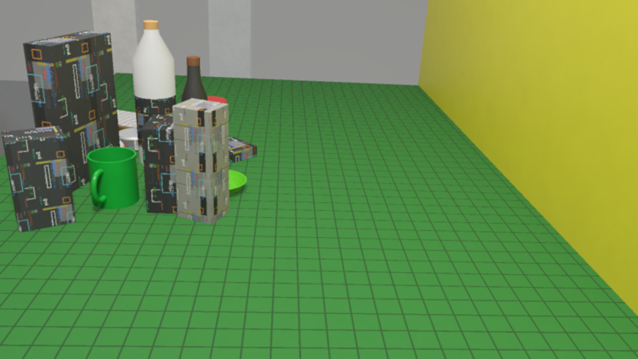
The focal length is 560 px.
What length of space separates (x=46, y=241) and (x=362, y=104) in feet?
3.831

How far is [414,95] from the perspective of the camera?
201.4 centimetres

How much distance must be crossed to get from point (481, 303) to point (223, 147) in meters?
0.505

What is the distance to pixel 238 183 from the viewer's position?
3.808ft

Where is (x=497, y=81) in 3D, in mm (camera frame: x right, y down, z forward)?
(441, -242, 1377)

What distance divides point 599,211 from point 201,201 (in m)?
0.679

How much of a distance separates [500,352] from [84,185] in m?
0.852

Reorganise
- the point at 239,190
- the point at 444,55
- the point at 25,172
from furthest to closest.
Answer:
the point at 444,55 > the point at 239,190 > the point at 25,172

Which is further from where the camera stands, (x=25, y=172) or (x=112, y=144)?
(x=112, y=144)

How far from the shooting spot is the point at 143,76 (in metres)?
1.177

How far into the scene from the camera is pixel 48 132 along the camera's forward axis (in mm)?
935

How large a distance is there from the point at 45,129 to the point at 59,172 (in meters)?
0.076

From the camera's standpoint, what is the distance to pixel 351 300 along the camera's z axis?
81.3 centimetres

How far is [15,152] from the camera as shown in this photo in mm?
895

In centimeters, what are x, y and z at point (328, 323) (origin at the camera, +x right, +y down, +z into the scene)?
(1.3, 19.6, 75.9)

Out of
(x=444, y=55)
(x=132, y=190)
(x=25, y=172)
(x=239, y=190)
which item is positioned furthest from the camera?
(x=444, y=55)

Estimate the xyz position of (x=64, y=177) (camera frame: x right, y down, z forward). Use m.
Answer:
(-0.434, -0.003, 0.949)

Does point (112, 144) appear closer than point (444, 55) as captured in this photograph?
Yes

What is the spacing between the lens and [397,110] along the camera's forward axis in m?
1.817

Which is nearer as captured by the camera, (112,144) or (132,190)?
(132,190)

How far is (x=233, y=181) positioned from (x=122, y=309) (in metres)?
0.453

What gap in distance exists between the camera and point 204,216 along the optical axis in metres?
1.006

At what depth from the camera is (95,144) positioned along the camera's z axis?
115.5 cm
